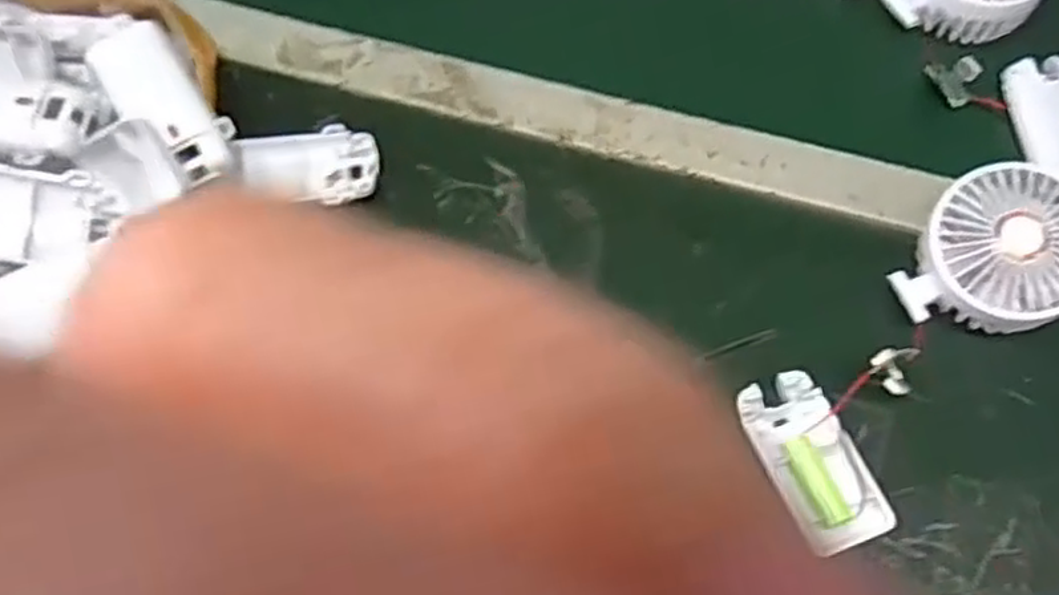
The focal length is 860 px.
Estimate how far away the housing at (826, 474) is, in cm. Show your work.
Opposite edges: (755, 382), (853, 549)
Real size ≈ 10.0 cm
Size in pixels = √((853 - 755)² + (549 - 382)²) = 194 px
Depth = focal length · real size / size in pixels = 860 · 10.0 / 194 = 44.3 cm
